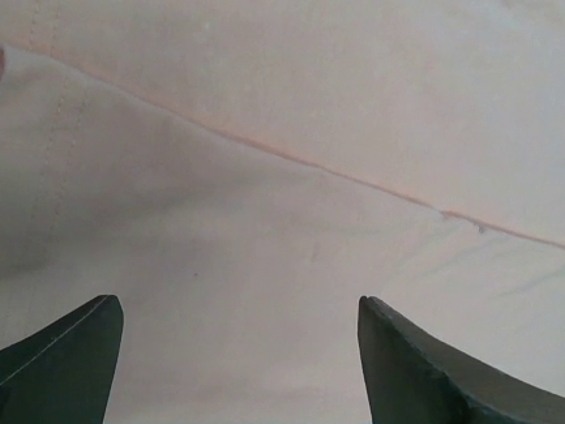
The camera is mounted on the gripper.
**Question:** Could you tell me how far apart pixel (516, 236) and pixel (26, 77) really are?
**Answer:** 0.261 meters

**Question:** What's the camera's distance to pixel (397, 255)?
**Answer:** 0.251 meters

**Question:** Okay, pixel (309, 398) versus pixel (516, 236): which one's closer to the camera?
**Answer:** pixel (309, 398)

**Question:** From the camera, how far is pixel (8, 209)?
**Answer:** 0.158 meters

**Question:** Tell me the distance from the camera to pixel (470, 411).
**Answer:** 0.071 meters

**Question:** What is the depth value of pixel (26, 77)?
**Answer:** 0.150 meters

